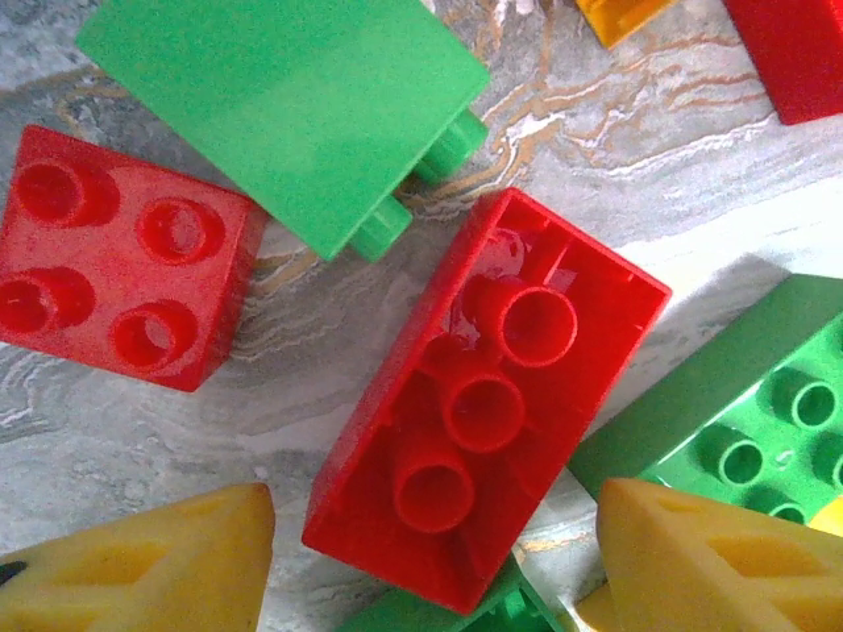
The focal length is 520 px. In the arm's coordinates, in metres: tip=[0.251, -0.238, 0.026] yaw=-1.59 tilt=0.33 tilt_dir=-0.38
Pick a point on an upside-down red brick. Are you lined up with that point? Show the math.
Upside-down red brick: pixel (489, 395)
Where the gripper would land: (435, 511)
Gap right in the picture ≈ 0.009 m
Gap up in the picture ≈ 0.022 m
Picture right, in the arm's axes = (cos(yaw), sin(yaw)) = (cos(-1.59), sin(-1.59)) = (-0.019, -1.000)
Picture up, in the arm's axes = (-sin(yaw), cos(yaw)) = (1.000, -0.019)
Move = gap right × picture right + gap up × picture up = 0.009 × (-0.019, -1.000) + 0.022 × (1.000, -0.019) = (0.022, -0.009) m
New position = tip + move = (0.251, -0.238) + (0.022, -0.009) = (0.273, -0.247) m
Length of the move = √(0.022² + (-0.009)²) = 0.024 m
Lined up (within 0.02 m)? 0.024 ≥ 0.02, so no
